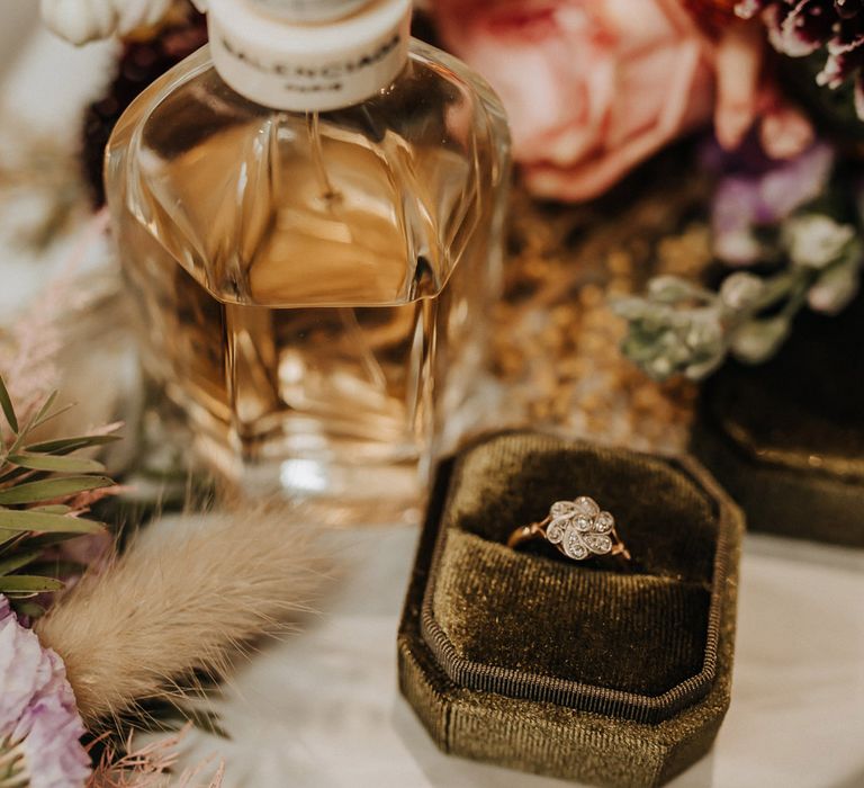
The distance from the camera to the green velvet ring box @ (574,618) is 10.2 in.
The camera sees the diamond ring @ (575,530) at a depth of 10.4 in.
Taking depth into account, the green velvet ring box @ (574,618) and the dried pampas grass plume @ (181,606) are 2.6 in apart.
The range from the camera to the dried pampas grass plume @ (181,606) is 10.4 in.
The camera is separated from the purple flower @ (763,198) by 12.3 in.
